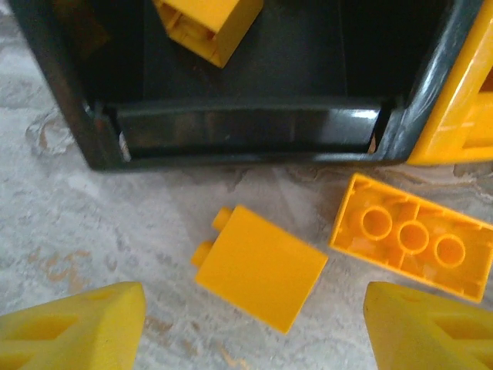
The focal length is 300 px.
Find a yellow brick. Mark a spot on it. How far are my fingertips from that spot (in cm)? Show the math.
Where the fingertips would meet: pixel (254, 299), depth ≈ 9.3 cm
Yellow brick: pixel (259, 266), depth ≈ 10.8 cm
Ahead = object depth − fingertip depth = 10.8 − 9.3 = 1.5 cm
Right of the fingertips ≈ 0.2 cm
Down from the fingertips ≈ -0.6 cm
Straight-line distance = √(ahead² + right² + down²) = √(1.5² + 0.2² + (-0.6)²) = 1.6 cm
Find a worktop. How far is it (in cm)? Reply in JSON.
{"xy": [69, 231], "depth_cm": 13.7}
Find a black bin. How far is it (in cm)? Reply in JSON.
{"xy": [246, 131], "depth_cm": 10.7}
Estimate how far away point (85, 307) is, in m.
0.07
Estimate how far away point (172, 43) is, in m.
0.15
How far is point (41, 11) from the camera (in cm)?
7.4
